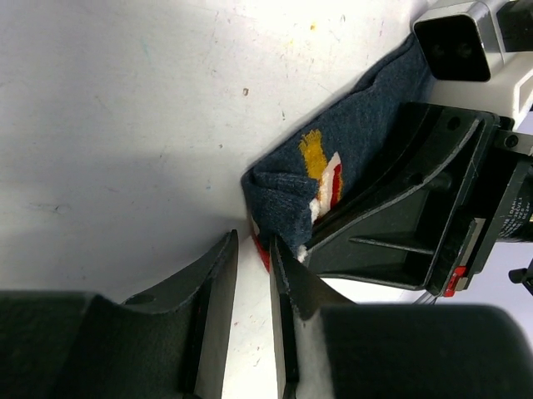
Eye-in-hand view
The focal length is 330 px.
From the wrist camera, does the navy blue knitted sock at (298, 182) show up left or right of the gripper?
right

If the gripper moves 5 centimeters in the direction it points, is it still short of the navy blue knitted sock, or not?
no

